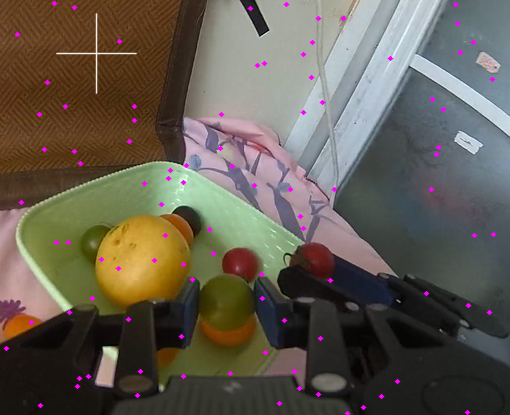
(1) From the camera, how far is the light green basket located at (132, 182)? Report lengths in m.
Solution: ~0.259 m.
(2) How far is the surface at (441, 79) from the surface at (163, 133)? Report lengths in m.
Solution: ~0.394 m.
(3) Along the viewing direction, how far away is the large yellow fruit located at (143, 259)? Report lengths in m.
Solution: ~0.180 m.
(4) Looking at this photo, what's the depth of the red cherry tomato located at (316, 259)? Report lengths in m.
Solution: ~0.190 m.
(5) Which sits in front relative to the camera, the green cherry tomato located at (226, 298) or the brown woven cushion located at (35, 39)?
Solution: The green cherry tomato.
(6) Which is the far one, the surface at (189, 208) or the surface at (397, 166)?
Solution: The surface at (397, 166).
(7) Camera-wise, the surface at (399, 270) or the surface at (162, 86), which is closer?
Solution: The surface at (162, 86).
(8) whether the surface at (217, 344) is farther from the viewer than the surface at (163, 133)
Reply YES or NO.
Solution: NO.
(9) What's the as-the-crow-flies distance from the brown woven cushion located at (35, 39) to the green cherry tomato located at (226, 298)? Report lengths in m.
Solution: ~0.285 m.
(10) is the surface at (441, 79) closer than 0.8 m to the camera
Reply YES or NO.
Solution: YES.
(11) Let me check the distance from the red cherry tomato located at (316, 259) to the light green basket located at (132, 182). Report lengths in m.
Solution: ~0.163 m.
